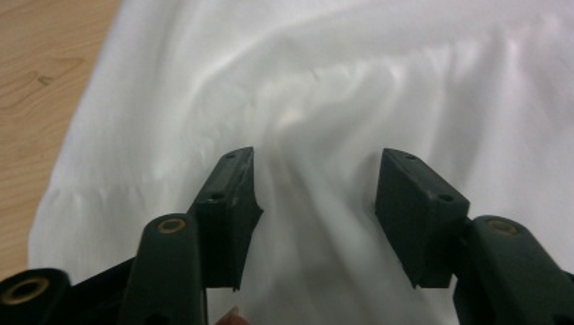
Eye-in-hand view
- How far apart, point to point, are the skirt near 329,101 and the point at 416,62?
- 1.7 inches
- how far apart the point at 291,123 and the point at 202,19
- 3.4 inches
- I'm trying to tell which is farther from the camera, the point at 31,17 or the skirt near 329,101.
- the point at 31,17
